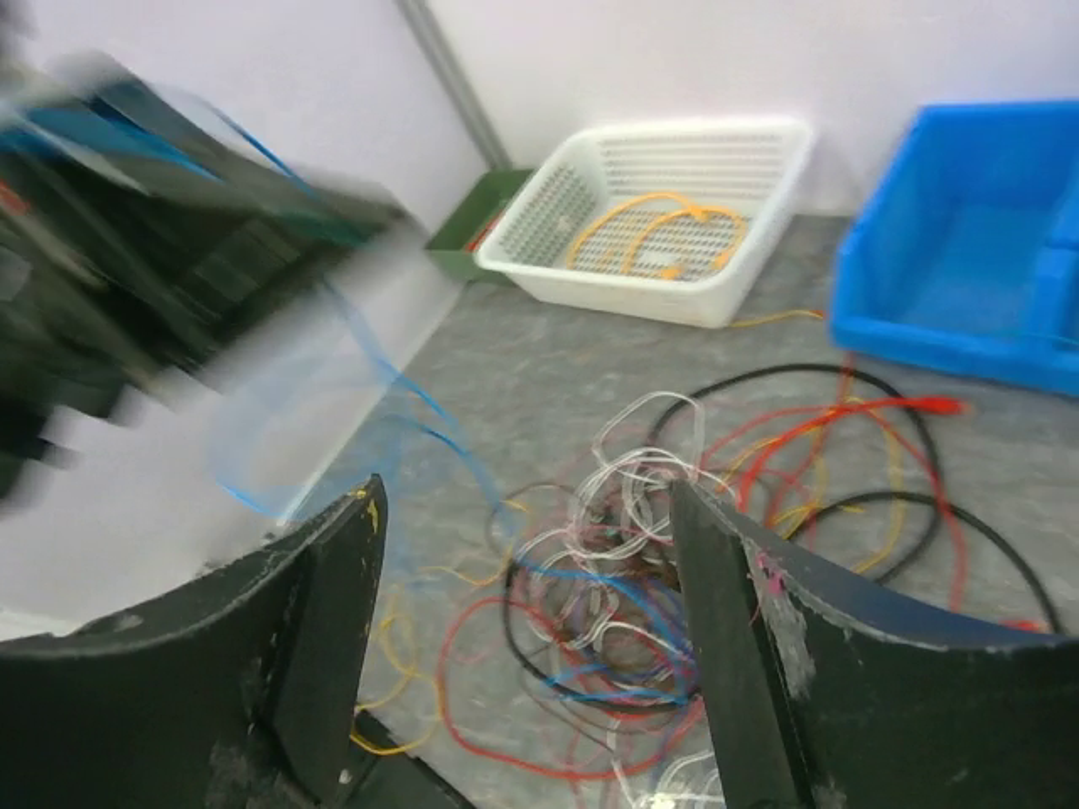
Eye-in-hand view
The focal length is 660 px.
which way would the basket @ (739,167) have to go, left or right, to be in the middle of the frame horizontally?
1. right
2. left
2
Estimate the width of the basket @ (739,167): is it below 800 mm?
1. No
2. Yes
2
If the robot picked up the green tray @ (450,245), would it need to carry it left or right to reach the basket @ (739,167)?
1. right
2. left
1
